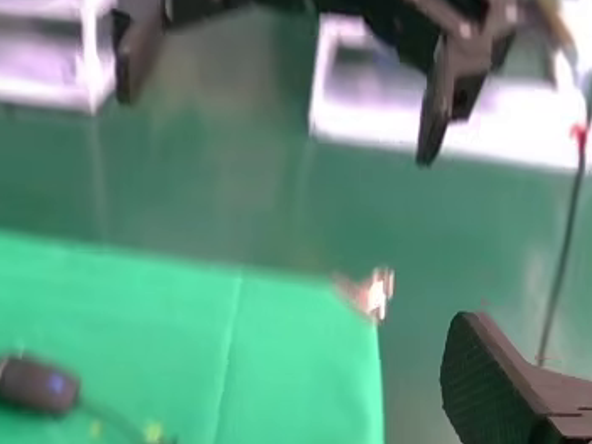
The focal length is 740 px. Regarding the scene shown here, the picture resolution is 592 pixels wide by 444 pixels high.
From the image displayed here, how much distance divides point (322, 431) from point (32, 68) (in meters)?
2.259

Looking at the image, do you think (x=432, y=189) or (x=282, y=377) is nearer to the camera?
(x=282, y=377)

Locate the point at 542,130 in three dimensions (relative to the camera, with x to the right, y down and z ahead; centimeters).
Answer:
(73.8, -27.2, 244.3)

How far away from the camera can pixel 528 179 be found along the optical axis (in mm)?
2269

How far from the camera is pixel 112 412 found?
639 millimetres

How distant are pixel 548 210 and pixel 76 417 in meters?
1.792

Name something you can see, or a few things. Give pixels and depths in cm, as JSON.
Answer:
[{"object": "mouse", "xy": [27, 382], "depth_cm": 62.1}]

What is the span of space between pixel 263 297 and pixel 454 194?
58.12 inches

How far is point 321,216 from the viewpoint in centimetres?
205.2

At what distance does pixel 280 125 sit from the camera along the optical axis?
2386 mm

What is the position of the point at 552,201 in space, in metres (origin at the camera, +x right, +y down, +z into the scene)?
(0.699, -0.049, 2.206)

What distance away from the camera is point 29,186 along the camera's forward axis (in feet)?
6.644

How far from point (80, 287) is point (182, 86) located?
184.0 centimetres

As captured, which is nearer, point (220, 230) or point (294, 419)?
point (294, 419)

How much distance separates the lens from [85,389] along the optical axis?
2.147 feet

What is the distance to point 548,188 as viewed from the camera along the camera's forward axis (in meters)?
2.253

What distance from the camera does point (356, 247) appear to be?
196.5 cm
